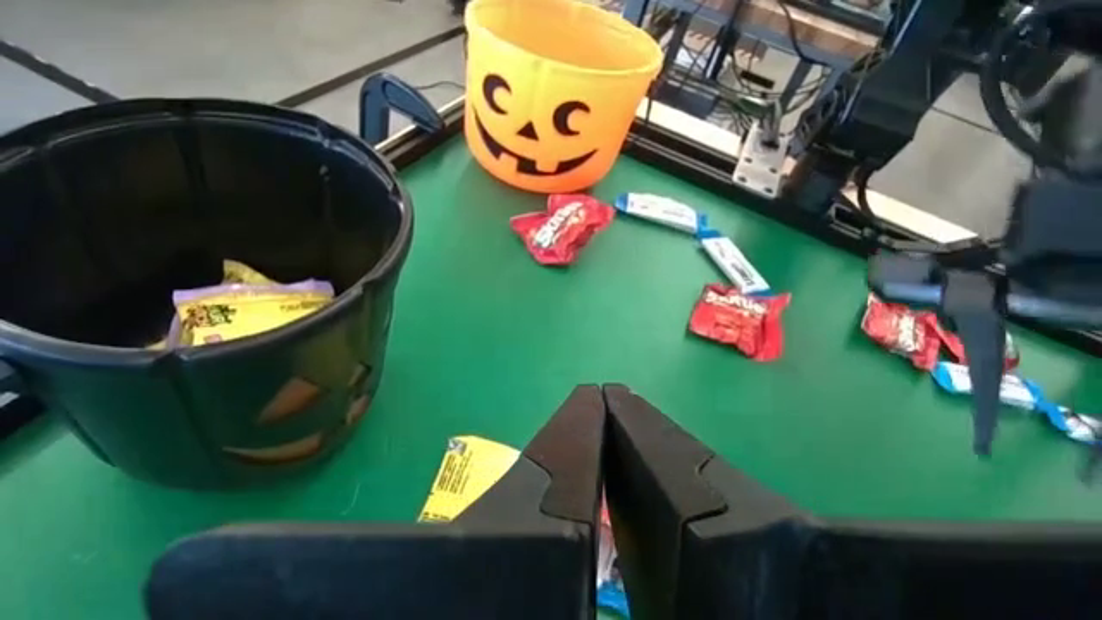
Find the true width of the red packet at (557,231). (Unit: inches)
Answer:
2.9 inches.
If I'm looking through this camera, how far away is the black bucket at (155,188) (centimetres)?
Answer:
29.3 centimetres.
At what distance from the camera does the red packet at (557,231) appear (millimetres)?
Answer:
464 millimetres.
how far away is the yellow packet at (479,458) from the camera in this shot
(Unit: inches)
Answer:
12.5 inches.
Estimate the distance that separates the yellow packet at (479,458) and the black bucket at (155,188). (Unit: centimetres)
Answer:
22.6 centimetres.
